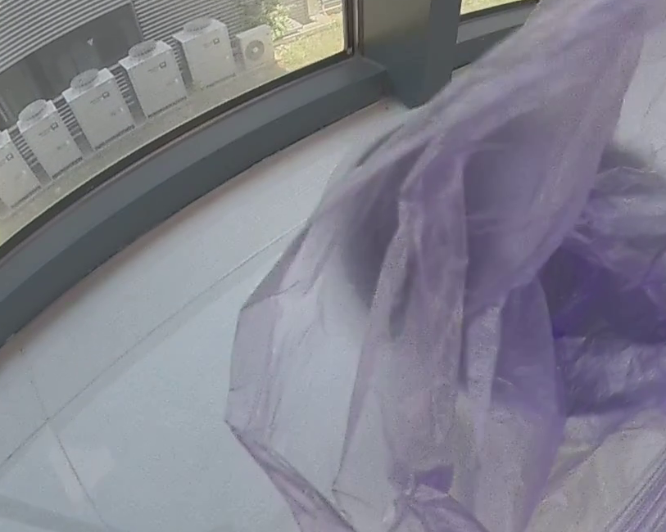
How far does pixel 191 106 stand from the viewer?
595mm

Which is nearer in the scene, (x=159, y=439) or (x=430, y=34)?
(x=159, y=439)

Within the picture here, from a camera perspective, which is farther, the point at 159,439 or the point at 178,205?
the point at 178,205

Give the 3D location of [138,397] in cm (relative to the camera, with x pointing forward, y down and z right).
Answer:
(41.6, 12.5, -20.2)

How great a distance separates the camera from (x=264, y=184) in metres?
0.583

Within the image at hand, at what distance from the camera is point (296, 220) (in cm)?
53.8

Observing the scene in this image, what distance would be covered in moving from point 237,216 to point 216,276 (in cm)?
9.2

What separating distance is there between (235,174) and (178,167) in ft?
0.259

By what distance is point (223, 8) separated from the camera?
1.766ft

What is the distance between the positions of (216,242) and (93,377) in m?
0.206

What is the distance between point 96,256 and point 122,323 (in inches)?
4.06

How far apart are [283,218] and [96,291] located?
9.60 inches

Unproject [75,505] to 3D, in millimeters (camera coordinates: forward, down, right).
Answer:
(356, 214, -262)

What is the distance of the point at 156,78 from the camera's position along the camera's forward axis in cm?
54.4

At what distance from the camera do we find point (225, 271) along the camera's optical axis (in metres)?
0.500

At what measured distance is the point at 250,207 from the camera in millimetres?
559

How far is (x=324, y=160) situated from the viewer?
60.4 cm

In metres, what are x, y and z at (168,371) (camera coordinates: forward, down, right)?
(0.430, 0.103, -0.172)

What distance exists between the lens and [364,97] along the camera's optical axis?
66.3 cm

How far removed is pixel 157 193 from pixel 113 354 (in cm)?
20.0

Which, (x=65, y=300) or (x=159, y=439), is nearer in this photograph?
(x=159, y=439)
